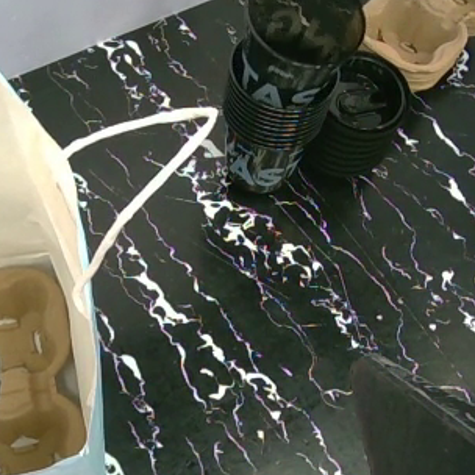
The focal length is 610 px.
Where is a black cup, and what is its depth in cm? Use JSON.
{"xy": [305, 28], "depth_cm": 43.6}
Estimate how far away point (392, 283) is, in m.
0.568
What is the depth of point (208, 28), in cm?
68.9
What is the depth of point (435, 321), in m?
0.554
